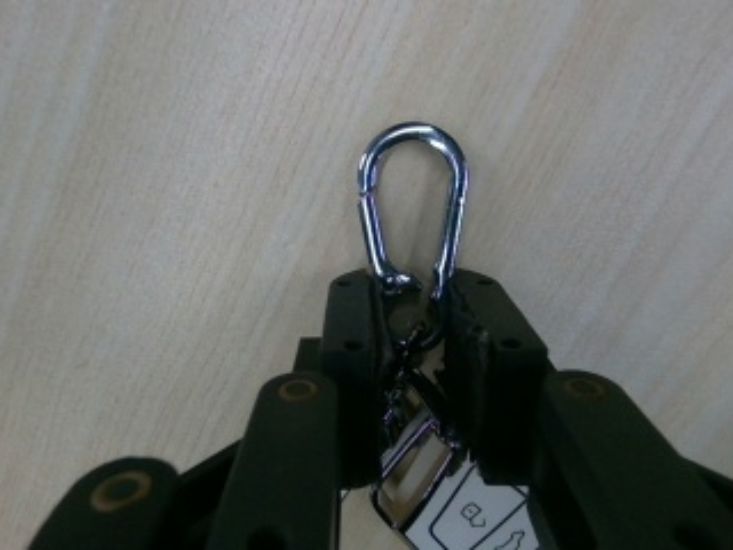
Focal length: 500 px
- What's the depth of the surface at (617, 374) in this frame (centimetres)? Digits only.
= 11.4
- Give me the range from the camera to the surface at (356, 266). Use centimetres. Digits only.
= 10.8
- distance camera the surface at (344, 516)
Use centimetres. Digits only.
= 12.4
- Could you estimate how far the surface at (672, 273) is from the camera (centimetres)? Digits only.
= 10.8
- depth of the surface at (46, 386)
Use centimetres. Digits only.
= 11.8
